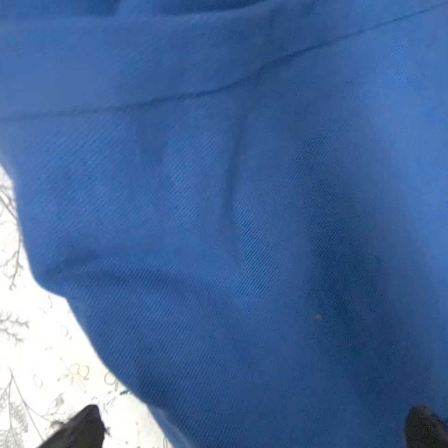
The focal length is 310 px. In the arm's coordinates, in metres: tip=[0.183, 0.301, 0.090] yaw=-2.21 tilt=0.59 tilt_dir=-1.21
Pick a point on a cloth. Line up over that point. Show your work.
Cloth: pixel (306, 161)
Spot straight below the gripper: (207, 350)
Error right in the image ≈ 0.040 m
Error up in the image ≈ 0.090 m
Image right, in the arm's axes = (cos(yaw), sin(yaw)) = (cos(-2.21), sin(-2.21)) = (-0.597, -0.803)
Image up, in the arm's axes = (-sin(yaw), cos(yaw)) = (0.803, -0.597)
Move = error right × image right + error up × image up = 0.040 × (-0.597, -0.803) + 0.090 × (0.803, -0.597) = (0.048, -0.086) m
Target = tip + move = (0.183, 0.301) + (0.048, -0.086) = (0.231, 0.215) m
Length of the move = √(0.048² + (-0.086)²) = 0.098 m
Lined up before moving (within 0.02 m)? 0.098 ≥ 0.02, so no
